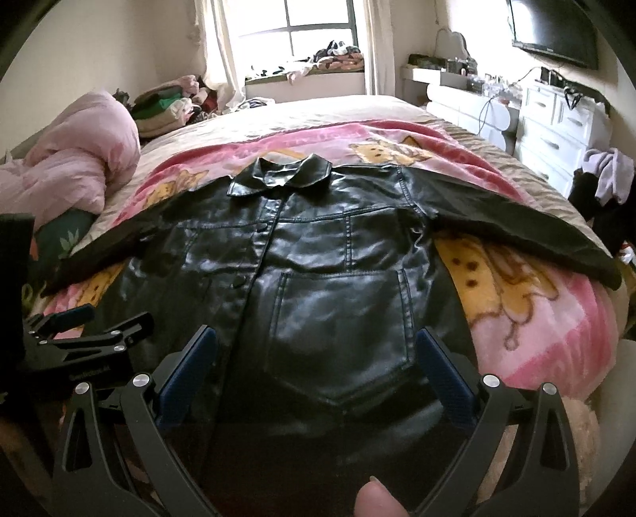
Seen from the camera, of the black leather jacket @ column 318, row 278 and the point at column 166, row 94 the further one is the point at column 166, row 94.
Measured from the camera, the farther of the point at column 406, row 105 and the point at column 266, row 361 is the point at column 406, row 105.
The depth of the point at column 287, row 340 is 8.2 inches.
The estimated distance from the black leather jacket @ column 318, row 278 to the point at column 166, row 94 is 88.2 inches.
Weighing the point at column 211, row 126 against the point at column 196, row 432 for camera distance, the nearer is the point at column 196, row 432.
From where the picture was taken, the point at column 125, row 280 is about 11.4 inches away.
The vector from the point at column 266, row 361 to the point at column 211, row 126 has a length of 60.4 inches.
The estimated distance from the point at column 406, row 105 to the point at column 125, row 280 is 56.4 inches.
